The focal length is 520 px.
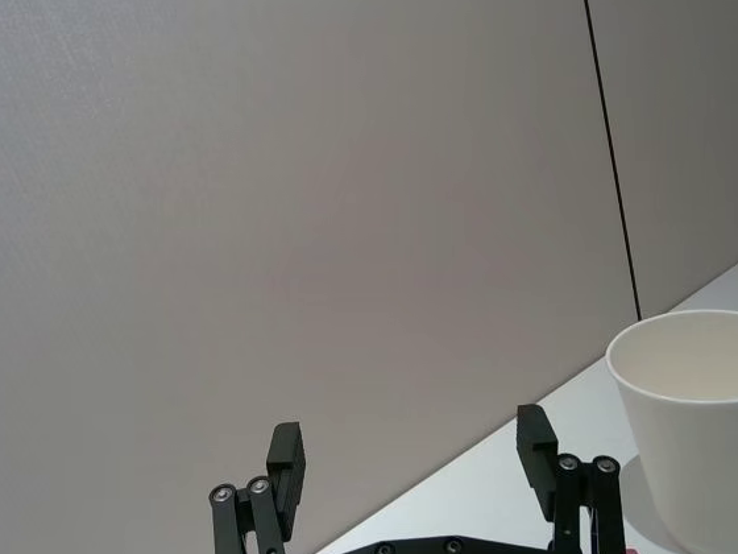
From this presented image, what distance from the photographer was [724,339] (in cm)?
27.4

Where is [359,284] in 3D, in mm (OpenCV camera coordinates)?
(-6, 5, 343)

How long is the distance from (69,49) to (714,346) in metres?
0.371

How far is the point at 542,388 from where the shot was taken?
0.434 meters

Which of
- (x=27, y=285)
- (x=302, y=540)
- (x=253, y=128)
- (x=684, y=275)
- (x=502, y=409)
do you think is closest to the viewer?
(x=27, y=285)

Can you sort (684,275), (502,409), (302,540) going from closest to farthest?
1. (302,540)
2. (502,409)
3. (684,275)

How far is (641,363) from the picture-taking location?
28.8 cm

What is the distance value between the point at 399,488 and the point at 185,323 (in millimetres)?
199

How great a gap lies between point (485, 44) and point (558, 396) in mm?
283

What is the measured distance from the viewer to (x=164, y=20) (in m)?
0.270

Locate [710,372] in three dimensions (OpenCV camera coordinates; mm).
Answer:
(192, 54, 283)

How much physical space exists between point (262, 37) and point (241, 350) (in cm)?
18.2

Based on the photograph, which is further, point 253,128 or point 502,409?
point 502,409

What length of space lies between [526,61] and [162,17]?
25.1 cm

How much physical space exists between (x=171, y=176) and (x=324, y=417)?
17.8 centimetres

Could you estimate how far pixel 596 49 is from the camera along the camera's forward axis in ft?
1.329

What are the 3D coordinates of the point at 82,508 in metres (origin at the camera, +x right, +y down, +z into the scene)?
(-0.155, 0.125, 0.289)

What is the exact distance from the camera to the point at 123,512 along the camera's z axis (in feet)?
0.978

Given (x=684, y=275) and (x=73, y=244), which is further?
(x=684, y=275)

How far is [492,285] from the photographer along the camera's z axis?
0.393 m

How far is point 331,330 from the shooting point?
33.9 cm

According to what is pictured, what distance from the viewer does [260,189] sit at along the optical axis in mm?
305

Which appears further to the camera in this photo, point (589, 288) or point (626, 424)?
point (589, 288)
